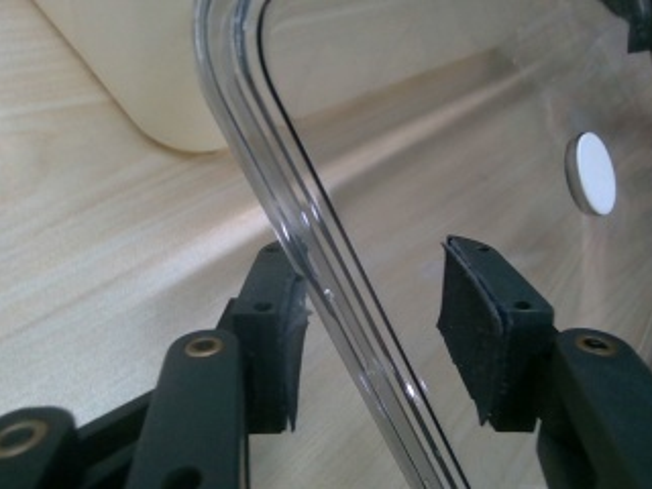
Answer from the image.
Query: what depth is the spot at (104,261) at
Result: 144 millimeters
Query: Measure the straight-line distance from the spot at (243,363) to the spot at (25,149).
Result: 134 millimeters
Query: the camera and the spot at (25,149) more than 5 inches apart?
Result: Yes
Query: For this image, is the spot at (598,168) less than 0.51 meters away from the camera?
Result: Yes
